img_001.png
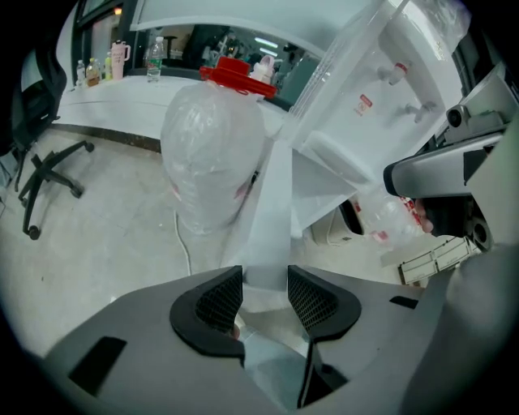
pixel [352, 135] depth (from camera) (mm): 224
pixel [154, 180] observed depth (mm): 475
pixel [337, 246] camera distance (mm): 698
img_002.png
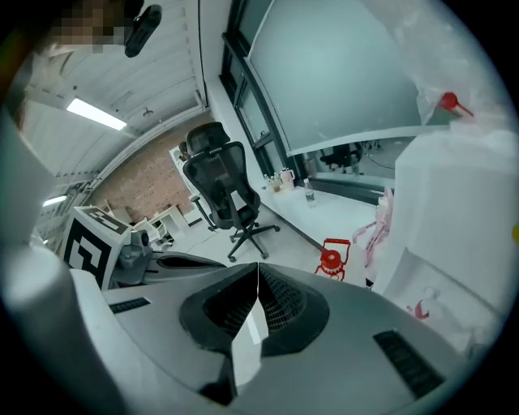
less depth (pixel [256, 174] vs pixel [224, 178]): pixel [224, 178]
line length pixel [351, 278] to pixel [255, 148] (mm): 2152
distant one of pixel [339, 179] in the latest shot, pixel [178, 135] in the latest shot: pixel [178, 135] in the latest shot
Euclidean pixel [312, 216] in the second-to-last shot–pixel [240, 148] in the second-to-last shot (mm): 423
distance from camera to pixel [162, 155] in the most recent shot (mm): 2438
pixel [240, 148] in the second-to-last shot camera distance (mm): 234
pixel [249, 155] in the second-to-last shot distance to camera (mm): 273
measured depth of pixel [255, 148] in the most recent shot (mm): 2034
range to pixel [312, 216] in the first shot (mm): 517
